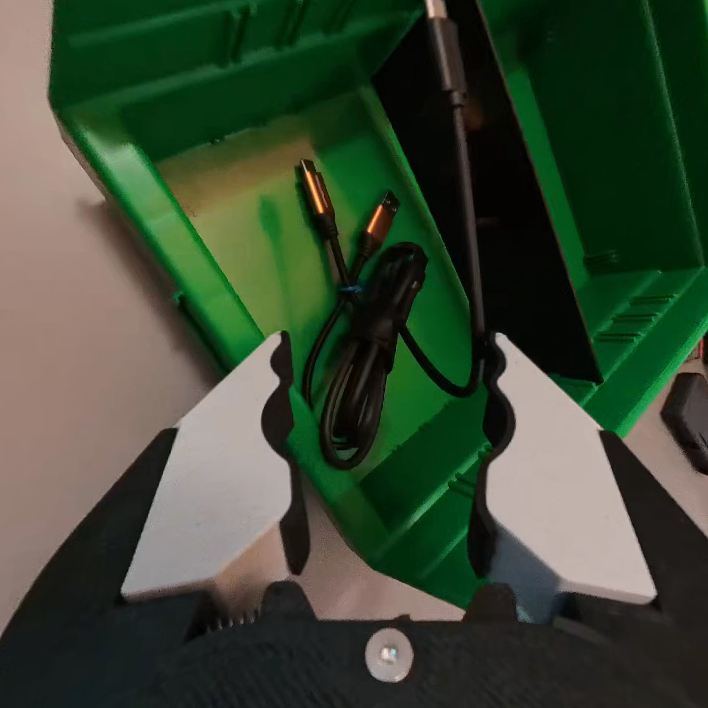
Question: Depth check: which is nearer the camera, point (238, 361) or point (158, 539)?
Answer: I'd say point (158, 539).

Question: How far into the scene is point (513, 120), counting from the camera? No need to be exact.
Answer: Depth: 17 cm.

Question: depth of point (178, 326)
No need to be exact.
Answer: 19 cm, roughly.

